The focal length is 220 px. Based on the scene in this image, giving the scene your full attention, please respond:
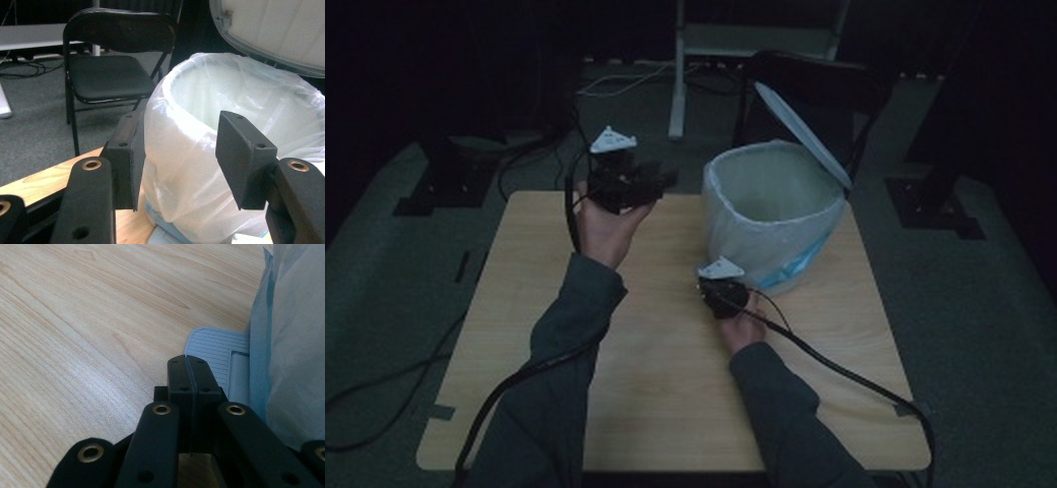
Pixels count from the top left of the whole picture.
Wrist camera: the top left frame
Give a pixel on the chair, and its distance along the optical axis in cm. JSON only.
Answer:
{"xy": [109, 71], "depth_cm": 106.0}

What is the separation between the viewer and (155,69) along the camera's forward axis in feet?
3.51

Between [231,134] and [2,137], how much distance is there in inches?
55.85

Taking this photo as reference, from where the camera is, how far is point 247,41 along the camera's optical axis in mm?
326

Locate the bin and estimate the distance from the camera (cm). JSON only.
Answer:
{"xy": [192, 162], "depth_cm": 20.3}

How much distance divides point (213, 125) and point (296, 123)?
4.84 inches

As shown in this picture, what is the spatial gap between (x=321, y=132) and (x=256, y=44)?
15.4cm

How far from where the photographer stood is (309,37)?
0.872 ft

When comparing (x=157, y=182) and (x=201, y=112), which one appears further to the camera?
(x=201, y=112)

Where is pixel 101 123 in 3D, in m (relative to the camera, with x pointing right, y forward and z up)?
(-0.393, 1.408, -0.010)

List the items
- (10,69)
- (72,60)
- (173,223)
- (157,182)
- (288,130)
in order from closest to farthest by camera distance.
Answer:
(157,182), (173,223), (288,130), (72,60), (10,69)

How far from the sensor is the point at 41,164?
1.11 meters

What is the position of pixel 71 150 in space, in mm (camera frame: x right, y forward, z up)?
(-502, 1212, -154)

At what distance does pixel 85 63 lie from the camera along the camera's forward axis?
1.08 metres

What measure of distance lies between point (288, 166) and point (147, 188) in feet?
0.80

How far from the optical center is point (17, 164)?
1.08 meters

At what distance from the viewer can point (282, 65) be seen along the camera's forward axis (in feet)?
1.05

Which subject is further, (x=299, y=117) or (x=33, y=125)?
(x=33, y=125)

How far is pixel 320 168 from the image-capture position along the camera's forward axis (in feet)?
0.63
